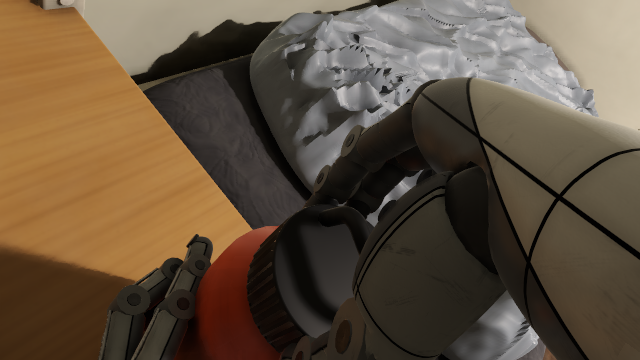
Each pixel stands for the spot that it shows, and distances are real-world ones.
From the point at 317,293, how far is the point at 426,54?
3.703 feet

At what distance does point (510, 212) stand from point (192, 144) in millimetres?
697

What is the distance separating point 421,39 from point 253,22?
0.51m

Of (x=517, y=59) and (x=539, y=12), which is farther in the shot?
(x=539, y=12)

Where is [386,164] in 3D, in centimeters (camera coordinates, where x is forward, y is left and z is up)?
(19.4, -3.3, 0.8)

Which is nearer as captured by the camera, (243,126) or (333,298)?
(333,298)

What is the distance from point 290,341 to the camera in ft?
0.53

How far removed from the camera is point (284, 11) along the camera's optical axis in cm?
111.1

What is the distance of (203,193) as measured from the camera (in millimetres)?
415

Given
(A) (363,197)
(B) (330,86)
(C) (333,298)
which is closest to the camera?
(C) (333,298)

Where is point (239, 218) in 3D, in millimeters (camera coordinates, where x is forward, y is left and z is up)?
(422, 87, -41)

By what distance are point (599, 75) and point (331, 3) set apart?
1.44 metres

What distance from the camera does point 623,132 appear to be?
7.0 cm

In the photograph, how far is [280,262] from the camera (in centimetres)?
16.1

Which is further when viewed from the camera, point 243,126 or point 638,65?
point 638,65

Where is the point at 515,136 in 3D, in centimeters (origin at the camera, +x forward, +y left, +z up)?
(7.9, -4.0, 0.9)

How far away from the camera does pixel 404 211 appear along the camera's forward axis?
0.09 metres

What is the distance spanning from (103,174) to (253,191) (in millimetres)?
354

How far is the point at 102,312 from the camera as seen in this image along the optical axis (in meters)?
0.32

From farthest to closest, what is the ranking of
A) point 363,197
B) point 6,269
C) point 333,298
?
1. point 6,269
2. point 363,197
3. point 333,298

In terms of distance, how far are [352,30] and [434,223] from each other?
3.521ft

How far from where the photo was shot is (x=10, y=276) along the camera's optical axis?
298 mm

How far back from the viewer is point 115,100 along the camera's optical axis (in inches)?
16.38
